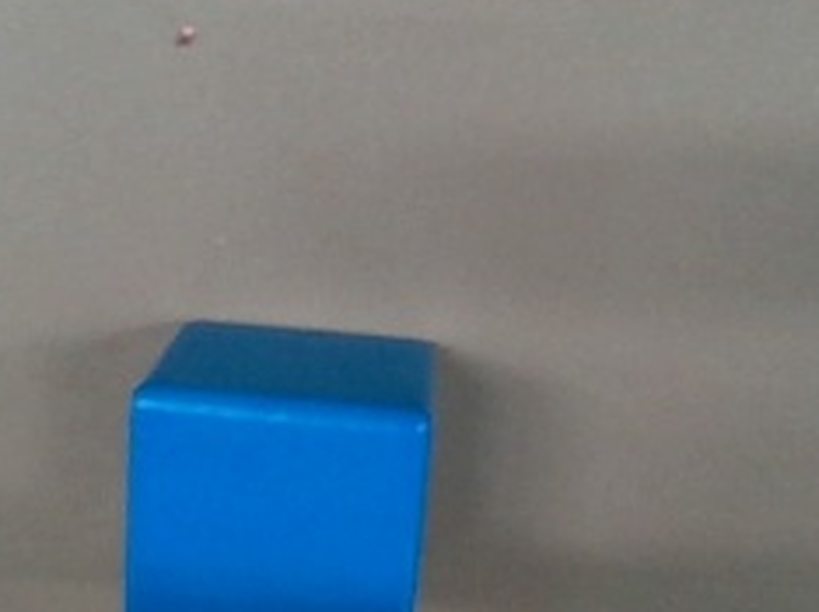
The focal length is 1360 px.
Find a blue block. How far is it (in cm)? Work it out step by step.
Position in the image: (278, 498)
Edges: (128, 486), (425, 511)
Span in pixels = sqrt((425 - 128)^2 + (511 - 486)^2) = 298 px
Physical span: about 5.0 cm
Distance = focal length * physical span / span in pixels = 1360 * 5.0 / 298 = 22.8 cm
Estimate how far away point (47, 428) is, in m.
0.279
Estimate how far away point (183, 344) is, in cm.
25.3
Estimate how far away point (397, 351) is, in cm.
26.2
